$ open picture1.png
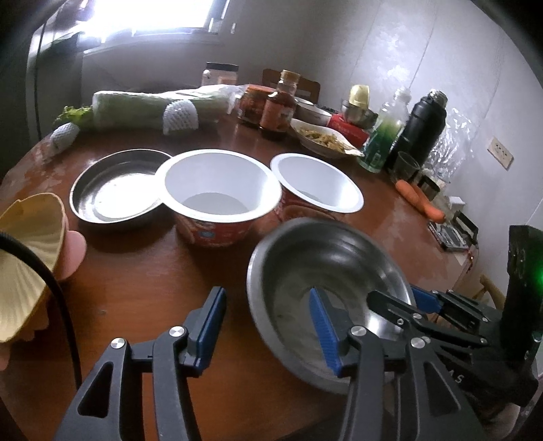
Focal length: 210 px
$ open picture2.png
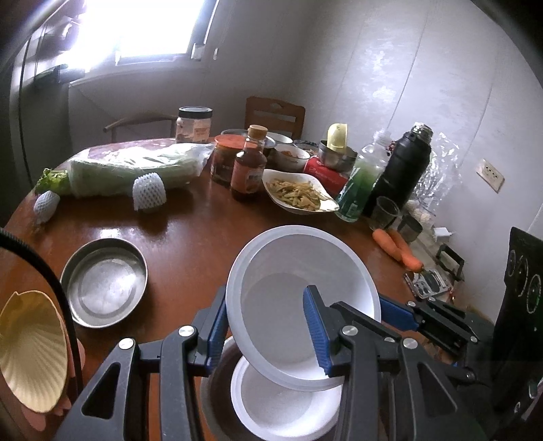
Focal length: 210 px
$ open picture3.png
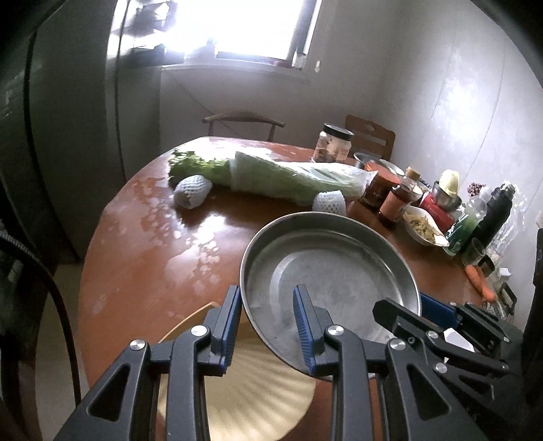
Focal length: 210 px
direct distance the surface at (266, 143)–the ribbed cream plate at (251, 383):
687mm
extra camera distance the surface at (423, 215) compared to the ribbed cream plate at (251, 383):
333mm
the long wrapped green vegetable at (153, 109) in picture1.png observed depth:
277mm
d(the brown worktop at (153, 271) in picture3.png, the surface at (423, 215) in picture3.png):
677mm
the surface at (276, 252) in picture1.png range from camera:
154mm
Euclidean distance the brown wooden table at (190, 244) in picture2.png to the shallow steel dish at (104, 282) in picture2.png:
148mm
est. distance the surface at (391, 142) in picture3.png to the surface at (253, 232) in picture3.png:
1366mm
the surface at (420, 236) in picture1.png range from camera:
318mm
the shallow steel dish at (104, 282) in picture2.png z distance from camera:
212mm
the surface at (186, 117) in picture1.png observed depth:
277mm
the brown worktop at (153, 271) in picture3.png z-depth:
247mm
